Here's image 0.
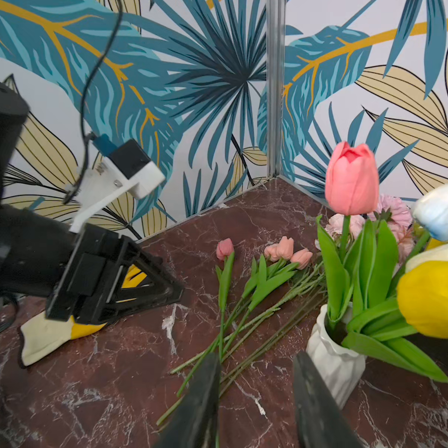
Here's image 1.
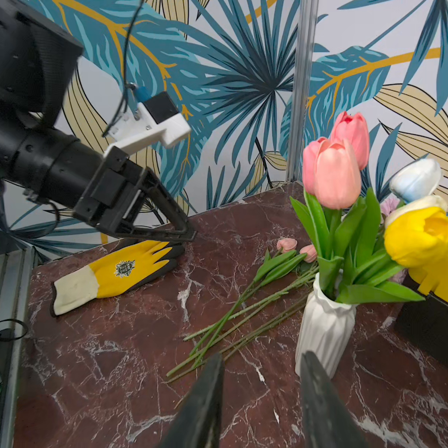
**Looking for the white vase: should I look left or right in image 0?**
Right

